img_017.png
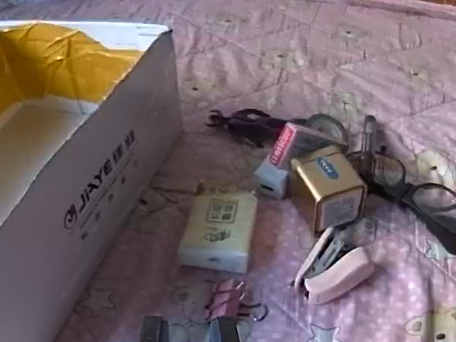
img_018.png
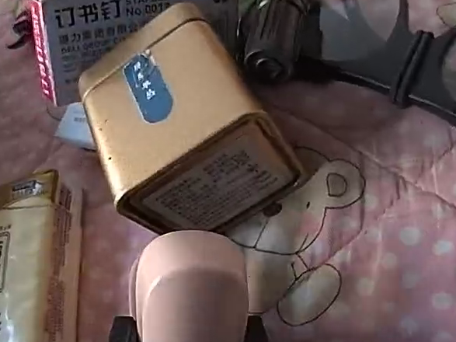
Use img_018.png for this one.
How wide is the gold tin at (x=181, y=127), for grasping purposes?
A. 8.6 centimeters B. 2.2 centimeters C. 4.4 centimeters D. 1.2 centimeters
C.
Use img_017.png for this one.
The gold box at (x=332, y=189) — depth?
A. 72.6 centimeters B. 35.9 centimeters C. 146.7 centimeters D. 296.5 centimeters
B.
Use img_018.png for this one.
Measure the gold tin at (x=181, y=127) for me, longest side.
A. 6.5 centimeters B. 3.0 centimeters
A.
